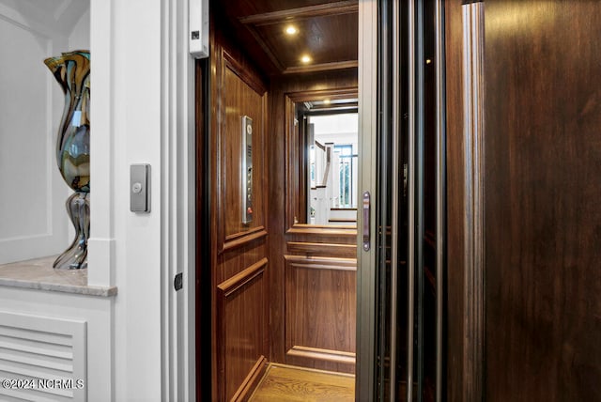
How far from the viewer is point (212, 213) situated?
1.19 meters

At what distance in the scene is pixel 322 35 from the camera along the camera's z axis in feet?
5.41

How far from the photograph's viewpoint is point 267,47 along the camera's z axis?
177cm

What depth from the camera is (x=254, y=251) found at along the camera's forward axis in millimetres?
1963

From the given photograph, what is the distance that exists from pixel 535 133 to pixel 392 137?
635 mm

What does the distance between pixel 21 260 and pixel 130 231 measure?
81 cm

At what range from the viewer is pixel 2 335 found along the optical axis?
1025 millimetres

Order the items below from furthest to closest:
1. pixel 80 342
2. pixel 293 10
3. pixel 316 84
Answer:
pixel 316 84 > pixel 293 10 > pixel 80 342

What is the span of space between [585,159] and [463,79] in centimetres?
47

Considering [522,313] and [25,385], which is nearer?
[522,313]

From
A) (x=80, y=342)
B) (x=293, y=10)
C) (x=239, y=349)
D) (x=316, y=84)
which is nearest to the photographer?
(x=80, y=342)

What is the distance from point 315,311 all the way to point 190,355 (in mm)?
1288

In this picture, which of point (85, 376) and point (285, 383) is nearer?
point (85, 376)

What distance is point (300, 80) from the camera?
2160 millimetres

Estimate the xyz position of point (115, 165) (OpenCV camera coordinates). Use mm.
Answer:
(-592, -113, 937)

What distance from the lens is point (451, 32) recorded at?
2.63 feet

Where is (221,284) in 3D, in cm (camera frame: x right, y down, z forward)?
(-40, 42, 149)

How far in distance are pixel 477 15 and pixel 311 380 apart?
86.1 inches

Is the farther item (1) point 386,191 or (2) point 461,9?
(1) point 386,191

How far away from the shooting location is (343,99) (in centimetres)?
212

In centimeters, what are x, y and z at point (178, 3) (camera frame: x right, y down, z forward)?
(-40, -65, 95)

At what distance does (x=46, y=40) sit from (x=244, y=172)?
44.9 inches

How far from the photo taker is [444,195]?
0.90m
